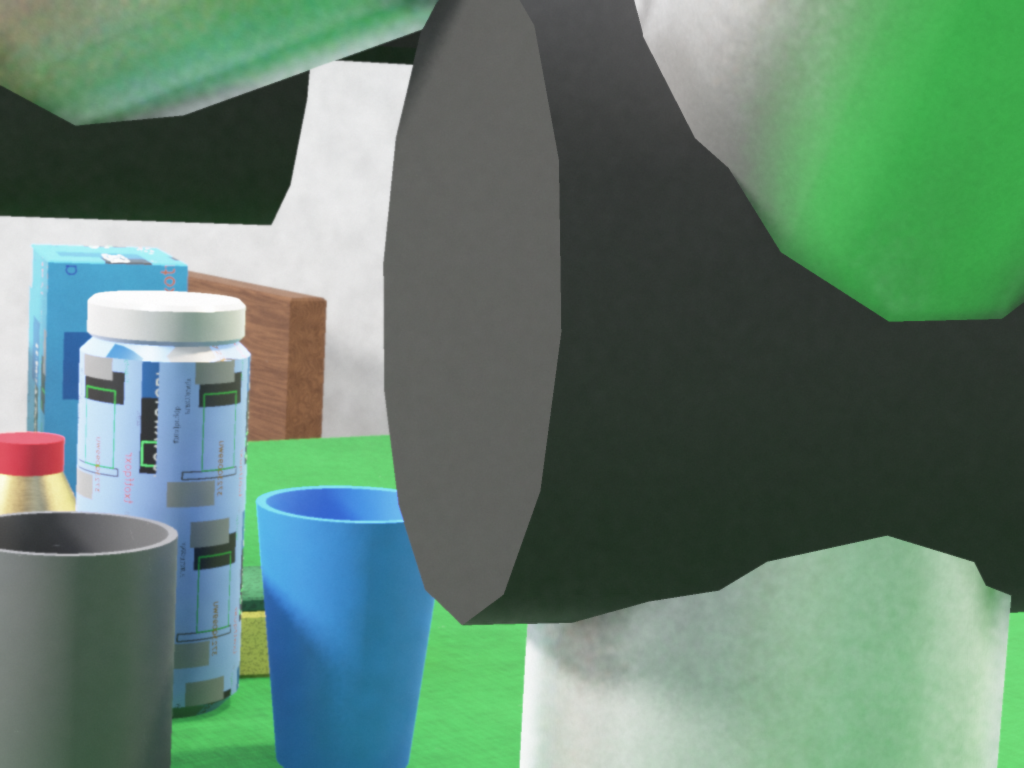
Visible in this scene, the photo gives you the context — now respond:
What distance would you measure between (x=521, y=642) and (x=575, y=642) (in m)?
0.594

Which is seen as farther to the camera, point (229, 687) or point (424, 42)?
point (229, 687)

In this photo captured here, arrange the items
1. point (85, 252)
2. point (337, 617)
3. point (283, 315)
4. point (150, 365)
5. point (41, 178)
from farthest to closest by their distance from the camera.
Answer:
point (283, 315), point (85, 252), point (150, 365), point (337, 617), point (41, 178)

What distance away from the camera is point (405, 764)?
721mm

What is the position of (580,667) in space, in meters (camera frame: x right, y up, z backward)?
(0.010, -0.043, -0.314)

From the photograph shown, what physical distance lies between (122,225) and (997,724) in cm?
318.3

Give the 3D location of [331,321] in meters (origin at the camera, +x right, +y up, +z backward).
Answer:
(-0.306, 0.106, -3.514)

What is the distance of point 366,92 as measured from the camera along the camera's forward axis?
11.404 ft

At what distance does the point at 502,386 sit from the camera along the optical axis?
291mm

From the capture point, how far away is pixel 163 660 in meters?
0.685

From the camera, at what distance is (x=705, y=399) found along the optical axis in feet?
0.904

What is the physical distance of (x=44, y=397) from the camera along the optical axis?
0.894 m

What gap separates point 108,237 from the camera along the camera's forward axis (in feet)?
11.172

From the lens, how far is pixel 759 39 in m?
0.262

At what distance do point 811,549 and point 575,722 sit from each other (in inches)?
1.87

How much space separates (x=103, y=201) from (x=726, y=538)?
18.2cm

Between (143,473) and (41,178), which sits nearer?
(41,178)
